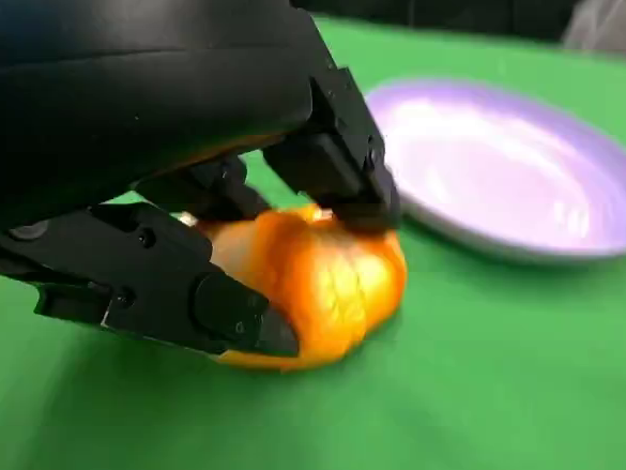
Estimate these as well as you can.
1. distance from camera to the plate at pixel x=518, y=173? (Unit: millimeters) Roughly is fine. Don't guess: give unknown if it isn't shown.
265 mm.
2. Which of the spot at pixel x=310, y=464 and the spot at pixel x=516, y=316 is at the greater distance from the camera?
The spot at pixel x=516, y=316.
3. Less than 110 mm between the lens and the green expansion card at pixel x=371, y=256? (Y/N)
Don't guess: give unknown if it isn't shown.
unknown
